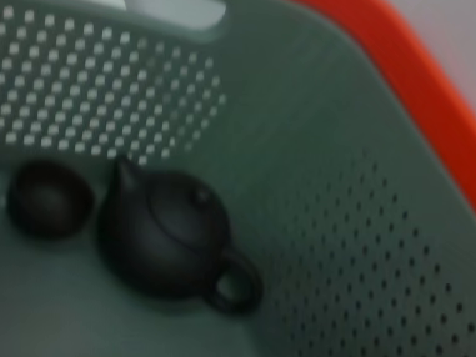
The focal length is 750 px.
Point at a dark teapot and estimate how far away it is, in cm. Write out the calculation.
Location: (165, 224)
Opposite edges: (100, 216), (240, 254)
Size in pixels = √((240 - 100)² + (254 - 216)²) = 145 px
Actual size ≈ 8.5 cm
Distance = focal length · actual size / size in pixels = 750 · 8.5 / 145 = 44.0 cm
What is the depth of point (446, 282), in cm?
35.3
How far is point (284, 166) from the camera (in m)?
0.45
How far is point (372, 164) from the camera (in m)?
0.40
